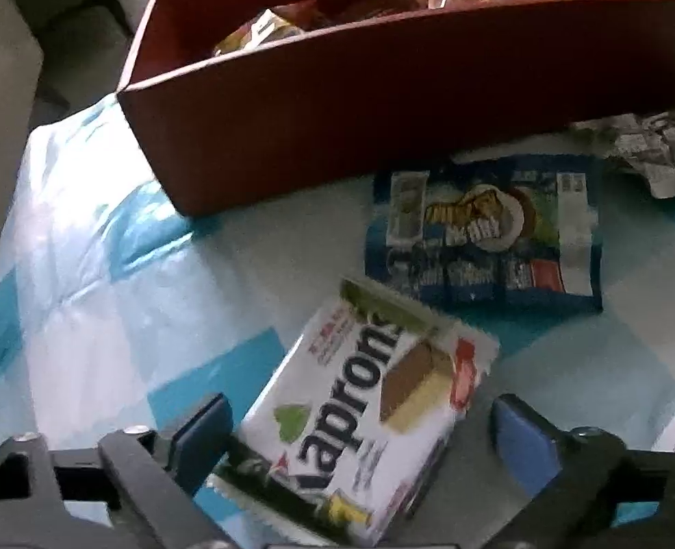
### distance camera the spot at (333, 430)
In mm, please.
About 142 mm.

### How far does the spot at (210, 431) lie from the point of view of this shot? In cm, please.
About 12.6 cm.

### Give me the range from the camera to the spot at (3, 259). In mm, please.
About 244 mm.

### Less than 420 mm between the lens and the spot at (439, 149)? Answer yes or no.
Yes.

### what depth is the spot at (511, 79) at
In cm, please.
About 19.1 cm.

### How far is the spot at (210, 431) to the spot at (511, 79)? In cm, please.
About 17.3 cm.

